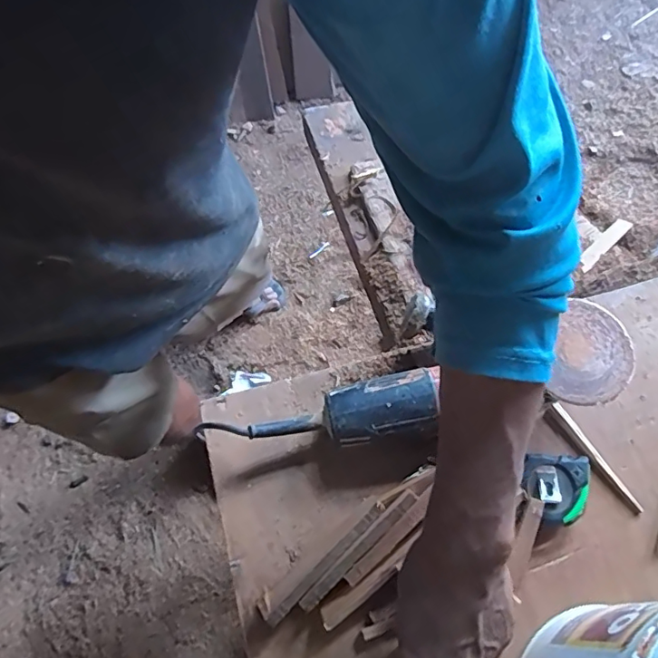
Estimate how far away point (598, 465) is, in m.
0.52
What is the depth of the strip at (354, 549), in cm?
44.3
